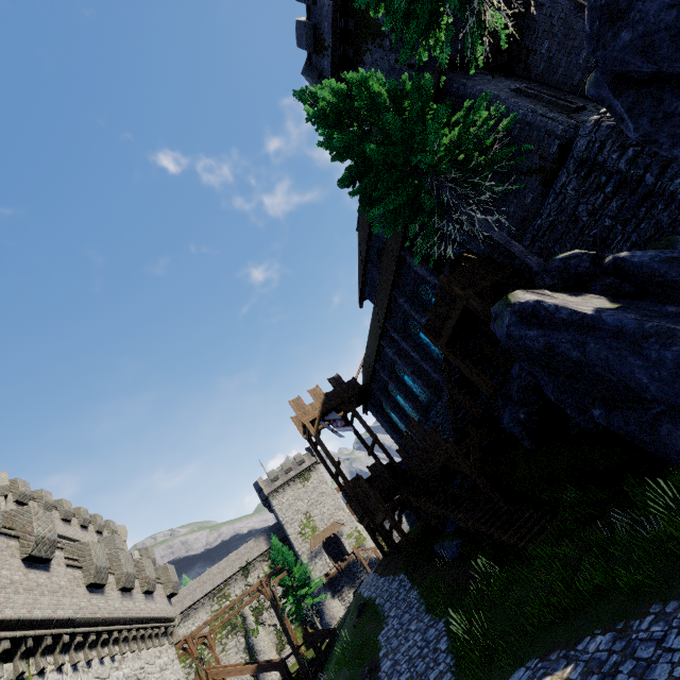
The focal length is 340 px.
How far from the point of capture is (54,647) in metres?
11.9

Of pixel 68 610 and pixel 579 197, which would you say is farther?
pixel 68 610

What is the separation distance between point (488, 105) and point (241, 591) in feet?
204

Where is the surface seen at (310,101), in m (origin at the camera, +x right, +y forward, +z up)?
(-1.27, 14.81, 10.39)

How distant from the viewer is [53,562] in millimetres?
13297

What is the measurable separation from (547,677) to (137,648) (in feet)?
65.1

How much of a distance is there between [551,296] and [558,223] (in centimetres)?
460

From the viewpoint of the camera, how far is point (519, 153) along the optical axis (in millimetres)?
12039

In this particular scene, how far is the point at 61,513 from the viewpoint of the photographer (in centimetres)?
3048

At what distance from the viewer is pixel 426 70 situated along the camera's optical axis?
16812 mm

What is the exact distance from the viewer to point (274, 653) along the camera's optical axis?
45531 mm

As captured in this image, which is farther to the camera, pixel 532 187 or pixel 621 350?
pixel 532 187

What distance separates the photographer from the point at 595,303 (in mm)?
7969

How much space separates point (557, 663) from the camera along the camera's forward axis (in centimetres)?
659

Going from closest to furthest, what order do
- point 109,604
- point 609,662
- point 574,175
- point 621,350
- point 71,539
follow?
point 609,662 → point 621,350 → point 574,175 → point 109,604 → point 71,539

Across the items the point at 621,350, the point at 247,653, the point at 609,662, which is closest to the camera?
the point at 609,662

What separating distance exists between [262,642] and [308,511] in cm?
1669

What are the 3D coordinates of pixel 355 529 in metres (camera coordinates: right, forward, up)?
(2.40, 53.03, -29.58)

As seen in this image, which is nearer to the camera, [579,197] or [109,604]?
[579,197]

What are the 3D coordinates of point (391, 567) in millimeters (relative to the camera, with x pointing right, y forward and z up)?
(3086, 20359, -13647)

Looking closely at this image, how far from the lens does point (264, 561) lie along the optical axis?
52344mm

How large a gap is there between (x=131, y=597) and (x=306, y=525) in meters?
38.9

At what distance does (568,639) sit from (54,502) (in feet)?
131
